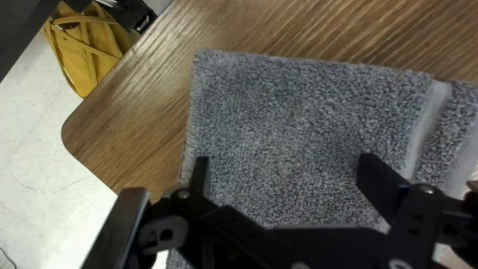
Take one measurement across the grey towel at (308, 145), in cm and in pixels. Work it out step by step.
Real span ≈ 13.9 cm
Endpoints: (187, 133), (418, 156)
Apparent span = sqrt((418 - 187)^2 + (156 - 133)^2) = 232 px
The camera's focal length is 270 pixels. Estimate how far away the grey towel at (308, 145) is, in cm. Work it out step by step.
Distance = focal length * real span / apparent span = 270 * 13.9 / 232 = 16.2 cm
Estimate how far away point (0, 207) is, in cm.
104.9
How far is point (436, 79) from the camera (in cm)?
16.9
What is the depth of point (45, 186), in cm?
102.0
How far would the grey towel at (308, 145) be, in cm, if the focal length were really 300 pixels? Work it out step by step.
Distance = focal length * real span / apparent span = 300 * 13.9 / 232 = 18.0 cm
